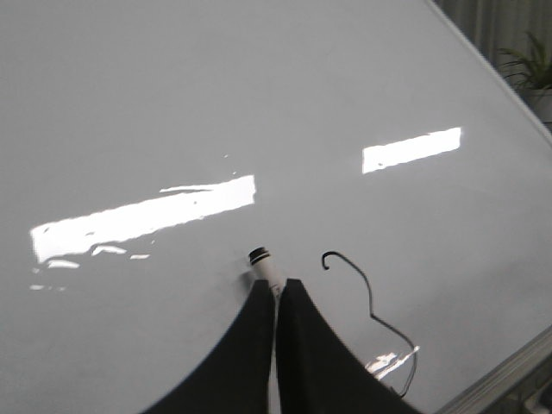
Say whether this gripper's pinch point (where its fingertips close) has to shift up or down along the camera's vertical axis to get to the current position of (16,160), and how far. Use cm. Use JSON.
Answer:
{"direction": "up", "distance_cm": 5.2}

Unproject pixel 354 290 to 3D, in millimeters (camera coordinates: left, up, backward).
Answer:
(-60, -77, -329)

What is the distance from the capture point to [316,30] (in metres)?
0.49

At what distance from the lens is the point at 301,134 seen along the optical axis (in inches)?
15.46

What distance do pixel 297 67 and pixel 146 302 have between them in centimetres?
28.4

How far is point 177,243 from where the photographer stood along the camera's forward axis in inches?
11.50

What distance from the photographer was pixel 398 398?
0.07 metres

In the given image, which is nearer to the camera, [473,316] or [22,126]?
[22,126]

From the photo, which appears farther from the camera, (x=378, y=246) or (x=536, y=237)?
(x=536, y=237)

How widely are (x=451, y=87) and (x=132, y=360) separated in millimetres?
487

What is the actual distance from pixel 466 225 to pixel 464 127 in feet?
0.49

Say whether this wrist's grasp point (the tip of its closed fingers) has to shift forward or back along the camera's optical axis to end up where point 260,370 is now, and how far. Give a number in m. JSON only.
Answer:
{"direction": "back", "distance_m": 0.044}

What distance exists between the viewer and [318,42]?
483mm

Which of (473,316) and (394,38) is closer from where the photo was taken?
(473,316)

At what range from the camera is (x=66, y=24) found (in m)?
0.35

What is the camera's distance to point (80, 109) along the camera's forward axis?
315 millimetres

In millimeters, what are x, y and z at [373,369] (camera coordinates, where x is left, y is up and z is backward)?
(-69, -127, -302)

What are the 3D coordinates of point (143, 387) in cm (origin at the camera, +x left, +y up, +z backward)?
(7.5, -11.1, -24.1)

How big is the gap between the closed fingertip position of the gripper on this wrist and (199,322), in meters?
0.17

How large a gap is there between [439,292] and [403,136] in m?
0.17

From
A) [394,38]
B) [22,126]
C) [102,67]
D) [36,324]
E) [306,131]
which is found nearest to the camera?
[36,324]

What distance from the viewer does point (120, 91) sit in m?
0.34

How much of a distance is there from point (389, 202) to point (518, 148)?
248mm

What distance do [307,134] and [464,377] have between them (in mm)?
237

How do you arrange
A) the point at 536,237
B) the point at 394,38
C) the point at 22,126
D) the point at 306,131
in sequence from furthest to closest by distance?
the point at 394,38, the point at 536,237, the point at 306,131, the point at 22,126

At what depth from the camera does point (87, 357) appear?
0.24 m

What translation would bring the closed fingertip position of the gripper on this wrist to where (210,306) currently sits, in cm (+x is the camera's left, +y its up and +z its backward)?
(4.3, -4.3, -16.2)
